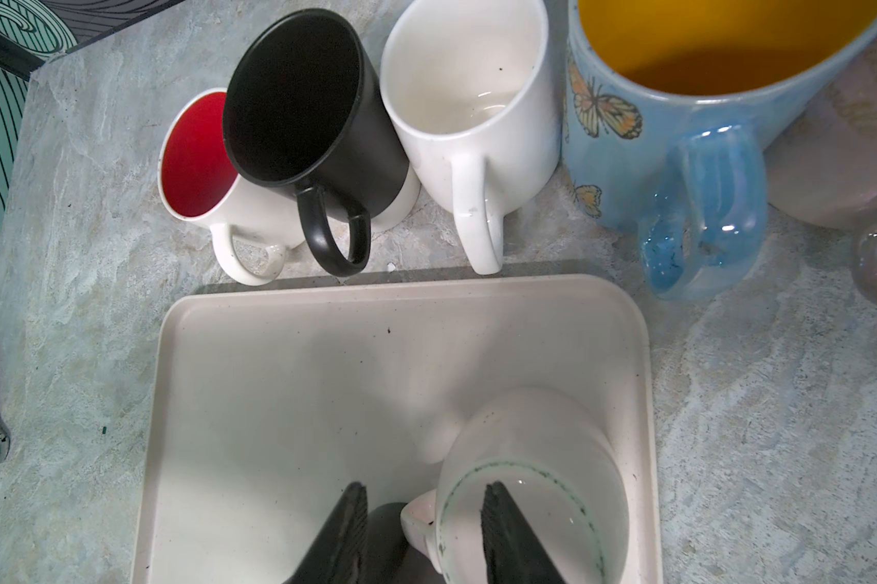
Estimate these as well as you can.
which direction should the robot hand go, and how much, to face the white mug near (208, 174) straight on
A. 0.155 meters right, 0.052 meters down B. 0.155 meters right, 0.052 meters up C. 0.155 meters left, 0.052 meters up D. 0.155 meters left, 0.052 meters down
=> C
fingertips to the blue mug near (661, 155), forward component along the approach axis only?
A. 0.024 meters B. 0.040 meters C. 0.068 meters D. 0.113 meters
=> C
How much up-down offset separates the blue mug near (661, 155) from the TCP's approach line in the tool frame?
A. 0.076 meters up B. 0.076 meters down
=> A
